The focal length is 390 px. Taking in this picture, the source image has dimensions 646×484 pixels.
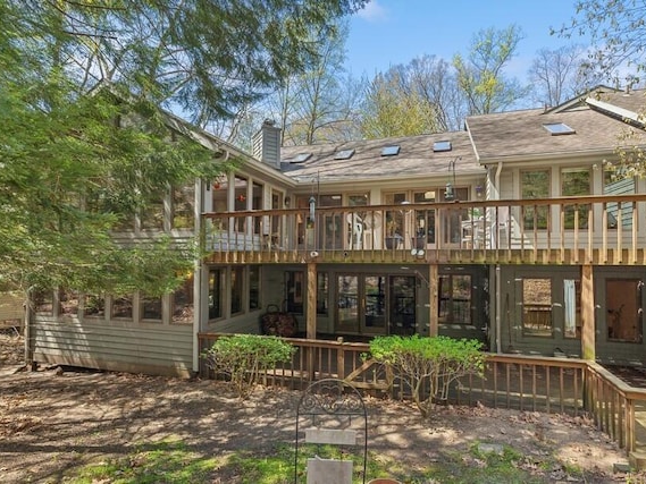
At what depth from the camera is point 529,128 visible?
1029 cm

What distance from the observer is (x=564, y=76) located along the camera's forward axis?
63.7 ft

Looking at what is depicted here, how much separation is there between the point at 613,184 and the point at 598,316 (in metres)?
3.04

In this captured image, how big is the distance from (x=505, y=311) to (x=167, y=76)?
8.46 m

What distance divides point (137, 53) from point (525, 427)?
23.3 ft

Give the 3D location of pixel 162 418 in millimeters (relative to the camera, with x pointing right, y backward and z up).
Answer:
(-2448, -6114, -2714)

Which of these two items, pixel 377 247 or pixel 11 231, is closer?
pixel 11 231

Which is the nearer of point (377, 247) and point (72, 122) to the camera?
point (72, 122)

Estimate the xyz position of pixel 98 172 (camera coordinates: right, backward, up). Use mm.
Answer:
(-2963, -5293, 915)

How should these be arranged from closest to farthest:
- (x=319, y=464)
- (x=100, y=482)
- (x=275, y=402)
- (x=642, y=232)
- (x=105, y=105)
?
(x=319, y=464), (x=100, y=482), (x=105, y=105), (x=275, y=402), (x=642, y=232)

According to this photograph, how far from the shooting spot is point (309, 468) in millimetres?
2850

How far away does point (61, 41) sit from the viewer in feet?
13.6

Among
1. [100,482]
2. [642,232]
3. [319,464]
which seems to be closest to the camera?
[319,464]

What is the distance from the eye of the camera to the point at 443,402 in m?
6.37

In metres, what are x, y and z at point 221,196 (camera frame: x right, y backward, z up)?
(-2.42, -9.56, 1.09)

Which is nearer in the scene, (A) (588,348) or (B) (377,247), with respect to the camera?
(A) (588,348)

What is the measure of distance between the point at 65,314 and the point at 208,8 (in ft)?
26.6

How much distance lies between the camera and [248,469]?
14.6 ft

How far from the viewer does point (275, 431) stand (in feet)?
18.1

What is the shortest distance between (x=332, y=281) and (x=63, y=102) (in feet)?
28.5

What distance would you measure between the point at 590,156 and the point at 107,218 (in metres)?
9.34

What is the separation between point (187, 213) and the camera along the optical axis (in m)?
8.66

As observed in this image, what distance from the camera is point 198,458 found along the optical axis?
15.7 ft
